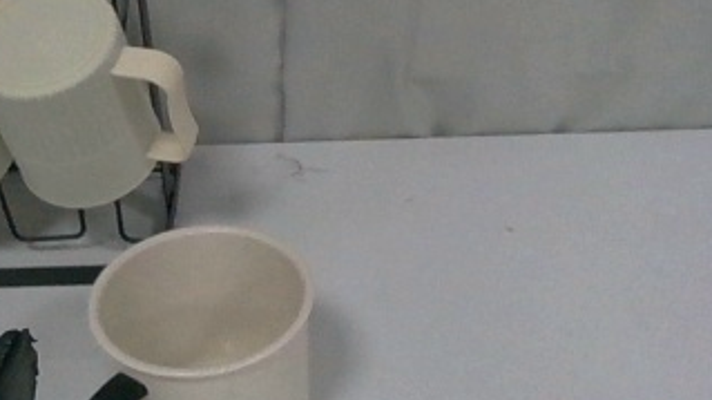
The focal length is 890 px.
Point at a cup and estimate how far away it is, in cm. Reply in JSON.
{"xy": [201, 309], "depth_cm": 43.6}
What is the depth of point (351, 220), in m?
0.56
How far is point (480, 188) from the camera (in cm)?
58.6
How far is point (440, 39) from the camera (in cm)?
58.4
